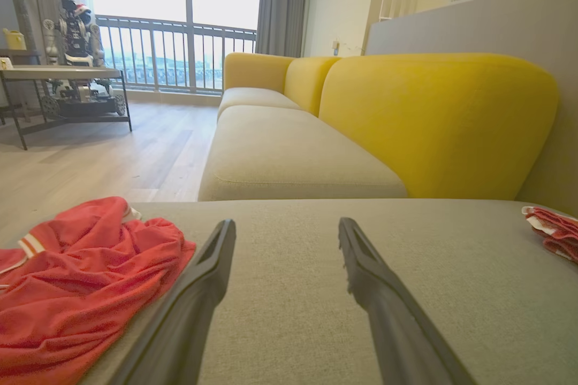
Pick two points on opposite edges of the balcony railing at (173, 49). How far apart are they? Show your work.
Actual size: about 86.5 cm
Edges: (170, 90), (176, 21)
Size in pixels = sqrt((176 - 170)^2 + (90 - 21)^2) = 69 px
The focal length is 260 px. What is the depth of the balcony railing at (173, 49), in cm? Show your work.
Distance = focal length * actual size / size in pixels = 260 * 86.5 / 69 = 325.9 cm
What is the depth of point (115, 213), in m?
0.292
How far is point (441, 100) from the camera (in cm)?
67.6
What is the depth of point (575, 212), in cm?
62.9
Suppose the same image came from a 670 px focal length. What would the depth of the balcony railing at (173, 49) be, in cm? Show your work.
Distance = focal length * actual size / size in pixels = 670 * 86.5 / 69 = 839.9 cm
